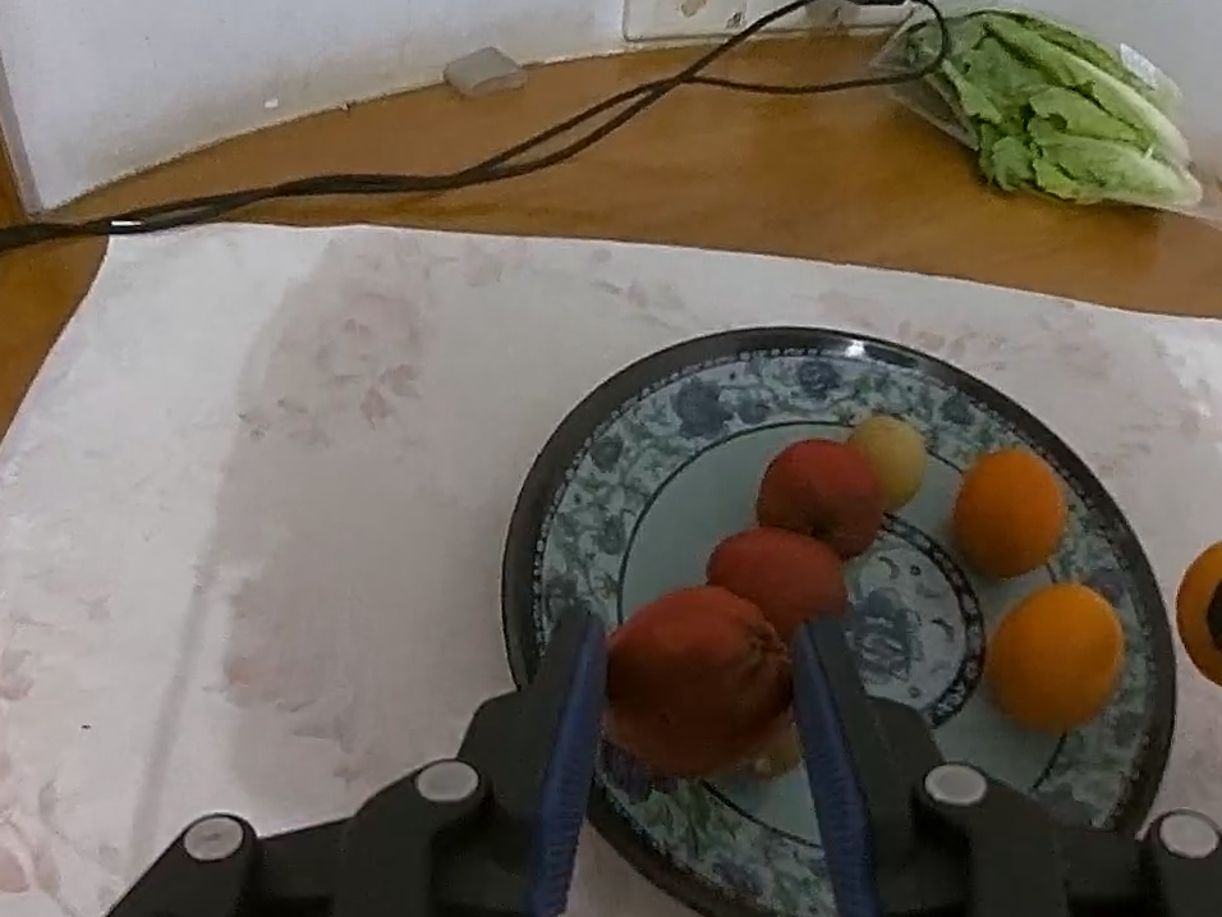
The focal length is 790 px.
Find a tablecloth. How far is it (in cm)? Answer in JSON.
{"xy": [211, 530], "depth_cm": 17.3}
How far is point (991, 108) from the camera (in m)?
0.391
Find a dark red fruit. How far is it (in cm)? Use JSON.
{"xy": [696, 679], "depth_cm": 11.0}
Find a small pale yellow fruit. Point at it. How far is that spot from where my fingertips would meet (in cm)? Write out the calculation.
Where the fingertips would meet: pixel (692, 640), depth ≈ 13.1 cm
Small pale yellow fruit: pixel (889, 450), depth ≈ 19.9 cm
Forward = object depth - fingertip depth = 19.9 - 13.1 = 6.8 cm
Right of the fingertips ≈ 5.0 cm
Down from the fingertips ≈ -3.1 cm
Straight-line distance = √(forward² + right² + down²) = √(6.8² + 5.0² + (-3.1)²) = 9.0 cm
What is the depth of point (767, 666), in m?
0.112
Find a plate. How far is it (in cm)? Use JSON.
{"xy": [584, 454], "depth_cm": 19.4}
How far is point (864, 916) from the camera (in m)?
0.067
